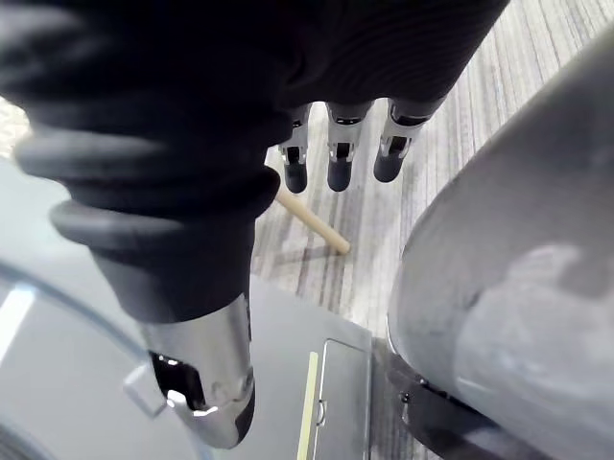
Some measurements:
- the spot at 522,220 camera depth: 89 millimeters.
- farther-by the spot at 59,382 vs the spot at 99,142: 112 millimeters.
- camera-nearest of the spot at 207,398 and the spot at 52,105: The spot at 52,105.
